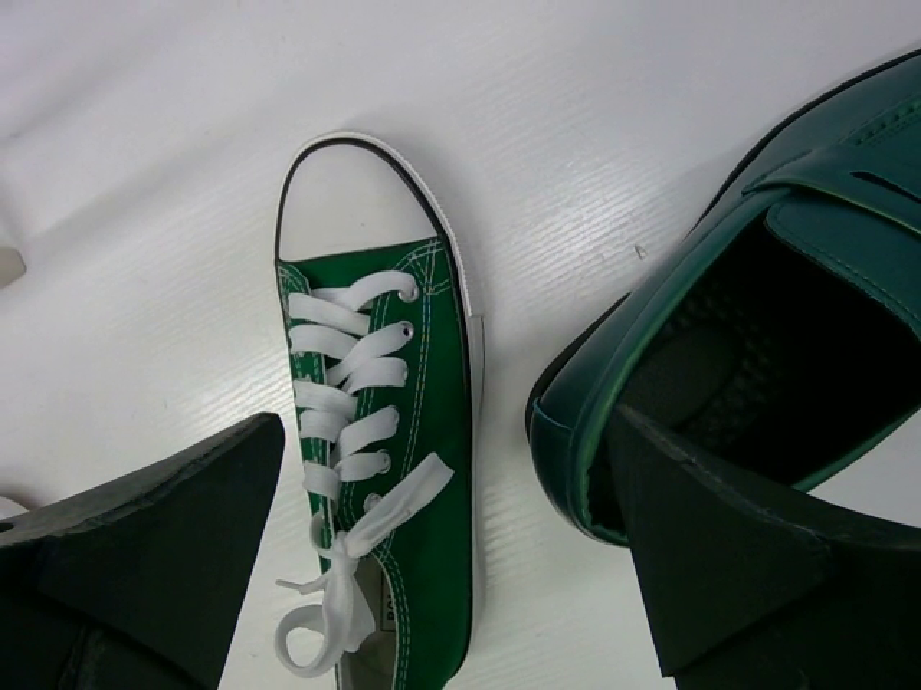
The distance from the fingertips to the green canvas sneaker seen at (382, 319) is 4 inches.
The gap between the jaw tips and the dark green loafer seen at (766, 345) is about 6 inches.
